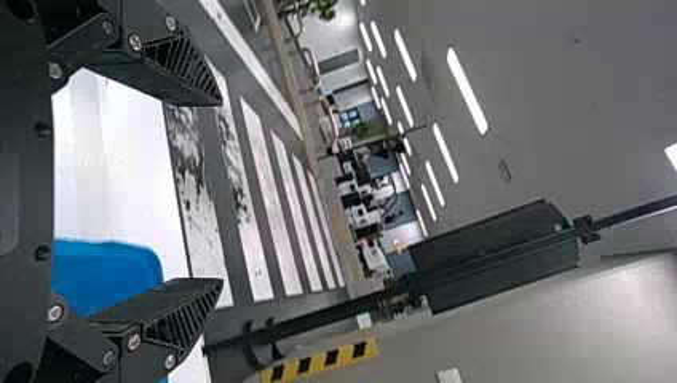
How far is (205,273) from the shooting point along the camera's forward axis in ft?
6.70

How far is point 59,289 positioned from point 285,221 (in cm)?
366.8

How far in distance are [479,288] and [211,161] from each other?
6.730ft

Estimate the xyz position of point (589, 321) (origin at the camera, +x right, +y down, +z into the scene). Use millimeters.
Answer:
(1391, 742, 1936)

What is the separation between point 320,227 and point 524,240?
4498 millimetres

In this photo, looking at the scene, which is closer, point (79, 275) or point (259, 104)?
point (79, 275)

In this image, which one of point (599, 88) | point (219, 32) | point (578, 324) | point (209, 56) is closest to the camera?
point (578, 324)

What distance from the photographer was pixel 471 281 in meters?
1.59

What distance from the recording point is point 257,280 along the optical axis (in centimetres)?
274.6

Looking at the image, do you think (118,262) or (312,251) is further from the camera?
(312,251)

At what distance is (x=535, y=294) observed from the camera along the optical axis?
2044mm

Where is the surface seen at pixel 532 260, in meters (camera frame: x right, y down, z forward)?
(0.847, 0.317, 1.543)

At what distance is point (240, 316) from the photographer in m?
2.27

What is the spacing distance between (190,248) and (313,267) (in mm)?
2783

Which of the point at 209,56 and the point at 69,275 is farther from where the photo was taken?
the point at 209,56

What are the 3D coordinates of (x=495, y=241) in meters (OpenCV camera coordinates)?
(0.708, 0.240, 1.605)

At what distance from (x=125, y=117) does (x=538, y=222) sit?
162.9cm

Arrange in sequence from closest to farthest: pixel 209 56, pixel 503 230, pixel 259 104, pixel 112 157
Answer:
pixel 112 157
pixel 503 230
pixel 209 56
pixel 259 104

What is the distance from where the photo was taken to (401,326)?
234.1 cm

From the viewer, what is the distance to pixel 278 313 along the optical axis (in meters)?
2.93

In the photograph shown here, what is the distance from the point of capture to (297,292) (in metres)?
3.63

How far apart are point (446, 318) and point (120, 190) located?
203.2cm

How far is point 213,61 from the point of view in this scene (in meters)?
3.41
